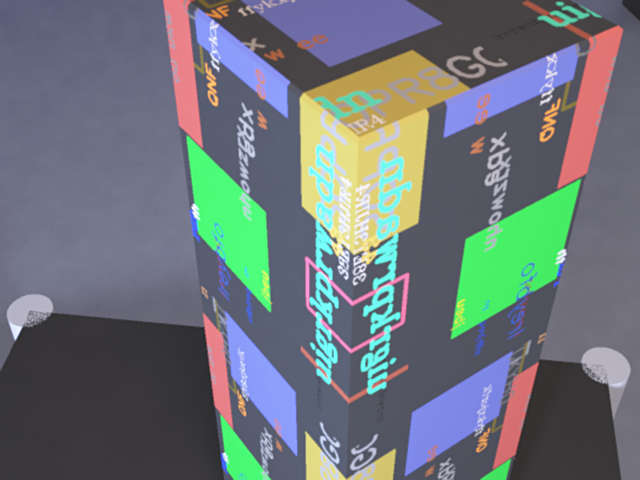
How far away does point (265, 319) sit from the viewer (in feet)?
0.73

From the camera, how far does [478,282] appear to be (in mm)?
204

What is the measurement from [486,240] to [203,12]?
0.08 m

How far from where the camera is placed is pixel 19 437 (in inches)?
13.90

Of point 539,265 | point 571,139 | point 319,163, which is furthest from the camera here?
point 539,265

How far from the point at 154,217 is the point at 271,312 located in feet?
6.25

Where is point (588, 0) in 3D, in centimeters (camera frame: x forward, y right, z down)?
(284.2, 83.9, -74.9)

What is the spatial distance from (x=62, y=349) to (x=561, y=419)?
0.21 metres

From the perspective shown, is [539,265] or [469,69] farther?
[539,265]

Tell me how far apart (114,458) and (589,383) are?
7.56 inches

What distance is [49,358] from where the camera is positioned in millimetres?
382

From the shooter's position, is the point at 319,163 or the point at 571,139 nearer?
the point at 319,163

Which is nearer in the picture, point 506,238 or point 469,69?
point 469,69

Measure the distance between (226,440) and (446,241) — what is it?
14.2 cm

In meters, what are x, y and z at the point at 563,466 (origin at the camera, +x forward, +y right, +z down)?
(0.344, 0.092, 0.086)

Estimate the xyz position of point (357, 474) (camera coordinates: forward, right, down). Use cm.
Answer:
(22.3, 0.9, 5.7)

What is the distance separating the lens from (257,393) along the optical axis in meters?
0.25

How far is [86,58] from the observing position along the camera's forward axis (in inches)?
101.94

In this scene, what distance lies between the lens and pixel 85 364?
0.38 metres

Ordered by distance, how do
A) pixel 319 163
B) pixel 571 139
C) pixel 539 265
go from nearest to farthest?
pixel 319 163
pixel 571 139
pixel 539 265

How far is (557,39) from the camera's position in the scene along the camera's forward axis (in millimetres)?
176

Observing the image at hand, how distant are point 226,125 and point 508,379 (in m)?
0.11

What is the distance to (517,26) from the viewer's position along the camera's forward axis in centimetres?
18.0
